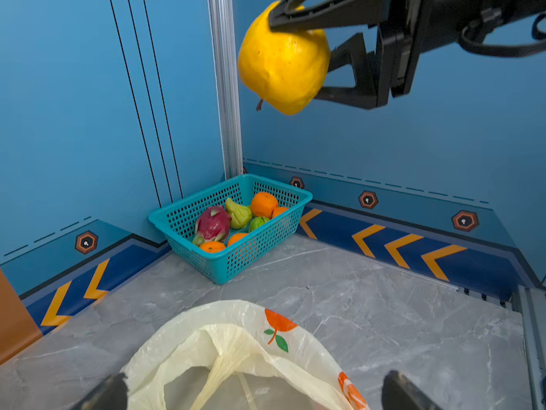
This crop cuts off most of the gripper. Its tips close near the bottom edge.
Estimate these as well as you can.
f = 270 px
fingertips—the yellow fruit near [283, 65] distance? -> 20.6 cm
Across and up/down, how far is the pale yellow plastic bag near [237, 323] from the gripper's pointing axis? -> left 1.7 cm, down 13.9 cm
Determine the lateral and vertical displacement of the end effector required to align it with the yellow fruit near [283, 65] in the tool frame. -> right 2.5 cm, up 10.3 cm
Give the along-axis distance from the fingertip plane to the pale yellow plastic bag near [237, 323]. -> 17.4 cm
